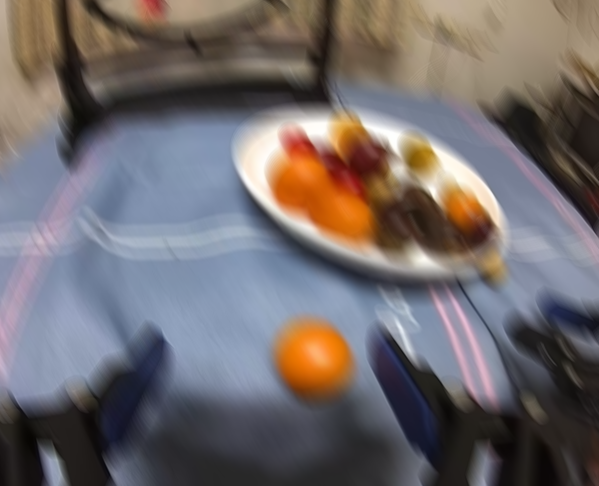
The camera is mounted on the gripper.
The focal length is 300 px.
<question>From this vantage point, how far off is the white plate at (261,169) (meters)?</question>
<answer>Close to 0.259m.</answer>
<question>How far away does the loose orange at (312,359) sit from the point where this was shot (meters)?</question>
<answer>Maybe 0.127m.</answer>
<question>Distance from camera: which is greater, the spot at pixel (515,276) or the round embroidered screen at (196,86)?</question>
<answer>I'd go with the round embroidered screen at (196,86).</answer>
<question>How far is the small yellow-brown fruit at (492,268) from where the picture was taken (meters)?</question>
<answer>Roughly 0.209m.</answer>
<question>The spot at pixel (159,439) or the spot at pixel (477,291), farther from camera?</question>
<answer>The spot at pixel (477,291) is the more distant one.</answer>
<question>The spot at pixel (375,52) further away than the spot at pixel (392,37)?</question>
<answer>yes</answer>
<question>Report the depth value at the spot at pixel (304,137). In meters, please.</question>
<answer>Its depth is about 0.281m.</answer>
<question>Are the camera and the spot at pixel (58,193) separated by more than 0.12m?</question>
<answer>yes</answer>
